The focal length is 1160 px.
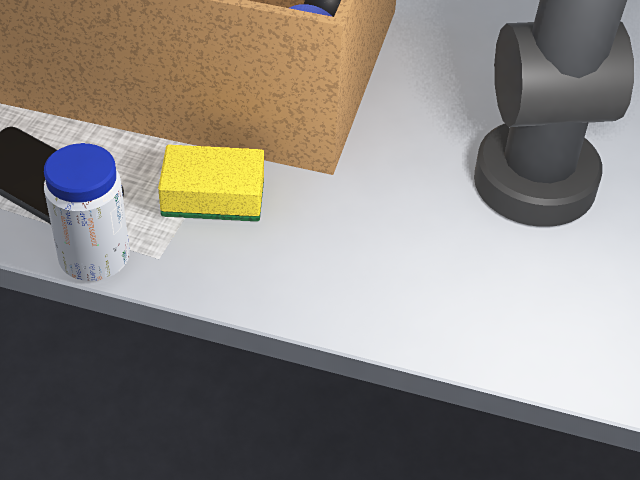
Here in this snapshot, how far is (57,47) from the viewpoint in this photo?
1045 mm

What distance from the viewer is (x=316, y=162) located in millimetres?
1062

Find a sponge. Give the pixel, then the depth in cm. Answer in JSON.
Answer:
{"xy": [211, 183], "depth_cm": 100.4}

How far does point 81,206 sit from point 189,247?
0.419 ft

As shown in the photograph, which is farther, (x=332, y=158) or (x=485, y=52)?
(x=485, y=52)

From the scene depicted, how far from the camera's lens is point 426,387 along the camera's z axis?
0.931 metres

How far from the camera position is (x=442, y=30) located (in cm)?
122.0

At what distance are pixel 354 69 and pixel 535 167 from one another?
186 millimetres

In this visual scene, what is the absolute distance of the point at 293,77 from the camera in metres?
0.996

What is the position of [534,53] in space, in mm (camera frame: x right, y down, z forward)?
(171, -149, 927)

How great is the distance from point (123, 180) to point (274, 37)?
200 millimetres

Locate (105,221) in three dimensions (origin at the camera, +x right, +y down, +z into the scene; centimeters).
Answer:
(-17.0, -1.5, 92.2)

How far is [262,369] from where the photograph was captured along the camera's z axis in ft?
6.331

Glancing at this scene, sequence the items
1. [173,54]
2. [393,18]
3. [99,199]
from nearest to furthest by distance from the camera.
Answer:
[99,199] → [173,54] → [393,18]

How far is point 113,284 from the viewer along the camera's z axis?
3.190 feet

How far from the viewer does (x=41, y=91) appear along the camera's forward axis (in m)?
1.091

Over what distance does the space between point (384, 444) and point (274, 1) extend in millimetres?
849

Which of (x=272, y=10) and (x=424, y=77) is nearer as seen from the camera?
(x=272, y=10)
